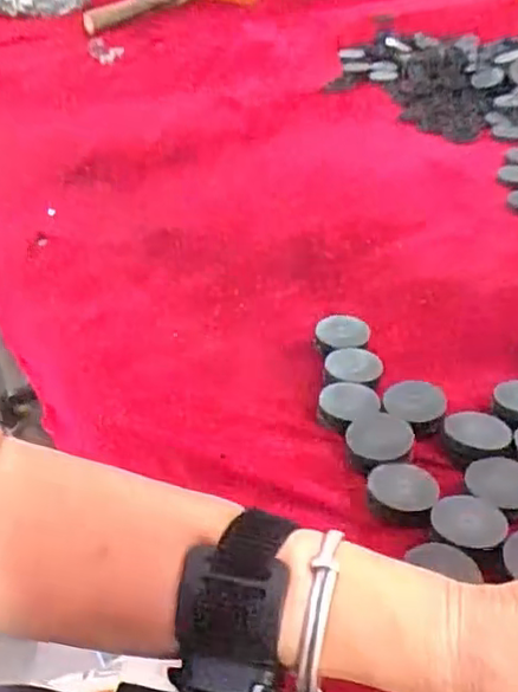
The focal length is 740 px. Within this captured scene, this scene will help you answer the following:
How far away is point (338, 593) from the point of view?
0.243m

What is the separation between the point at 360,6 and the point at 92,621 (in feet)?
3.707

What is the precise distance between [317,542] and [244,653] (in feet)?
0.150

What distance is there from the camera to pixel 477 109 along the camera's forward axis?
0.798m

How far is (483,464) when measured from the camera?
0.373 m

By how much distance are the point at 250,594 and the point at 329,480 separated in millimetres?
146

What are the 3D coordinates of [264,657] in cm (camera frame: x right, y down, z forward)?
(0.2, 10.6, 24.4)

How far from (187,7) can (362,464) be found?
0.978 metres

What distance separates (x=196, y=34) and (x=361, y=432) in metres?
0.951

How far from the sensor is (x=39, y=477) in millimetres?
261

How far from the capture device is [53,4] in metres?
1.219

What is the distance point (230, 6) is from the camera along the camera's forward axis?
3.767 ft

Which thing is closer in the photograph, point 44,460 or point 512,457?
point 44,460

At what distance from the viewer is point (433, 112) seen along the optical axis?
0.830 m

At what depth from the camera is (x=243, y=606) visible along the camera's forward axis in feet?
0.799

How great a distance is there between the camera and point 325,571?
0.793ft

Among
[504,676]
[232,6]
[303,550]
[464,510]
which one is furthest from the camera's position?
[232,6]

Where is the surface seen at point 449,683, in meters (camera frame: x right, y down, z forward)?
(0.059, 0.105, 0.227)

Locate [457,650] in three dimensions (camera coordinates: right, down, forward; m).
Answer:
(0.061, 0.095, 0.227)

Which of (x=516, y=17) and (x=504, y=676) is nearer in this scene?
(x=504, y=676)

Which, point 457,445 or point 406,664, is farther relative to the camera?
point 457,445

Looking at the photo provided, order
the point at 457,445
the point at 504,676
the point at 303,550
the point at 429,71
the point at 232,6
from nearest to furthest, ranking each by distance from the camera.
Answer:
the point at 504,676, the point at 303,550, the point at 457,445, the point at 429,71, the point at 232,6
